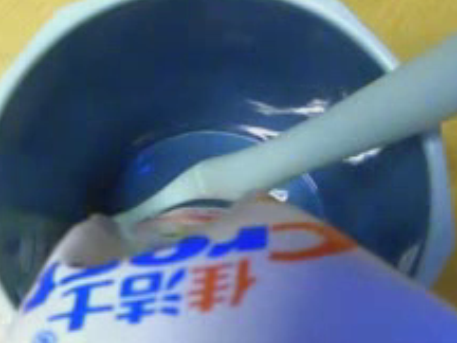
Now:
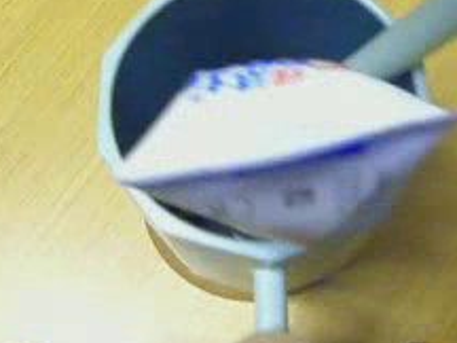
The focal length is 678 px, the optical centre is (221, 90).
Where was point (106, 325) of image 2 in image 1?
out of view
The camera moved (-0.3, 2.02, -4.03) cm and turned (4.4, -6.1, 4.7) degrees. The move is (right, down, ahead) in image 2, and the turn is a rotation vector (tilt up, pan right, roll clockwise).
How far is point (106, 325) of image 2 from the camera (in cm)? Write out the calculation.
Same point in image 1: out of view, so can't triangulate
Depth by eye ≈ 23.7 cm
